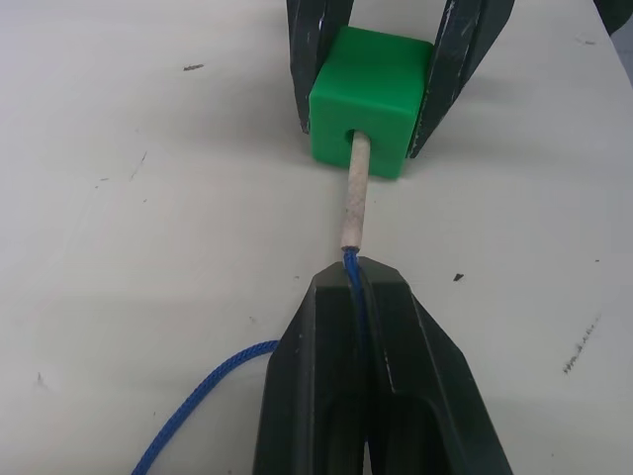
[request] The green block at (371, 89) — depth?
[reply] Estimated at 0.101 metres.
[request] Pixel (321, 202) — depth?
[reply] Estimated at 0.116 metres.
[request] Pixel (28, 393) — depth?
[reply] Estimated at 0.090 metres.
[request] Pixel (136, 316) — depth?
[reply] Estimated at 0.100 metres.
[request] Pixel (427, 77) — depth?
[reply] Estimated at 0.101 metres.
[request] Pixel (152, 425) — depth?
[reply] Estimated at 0.086 metres.
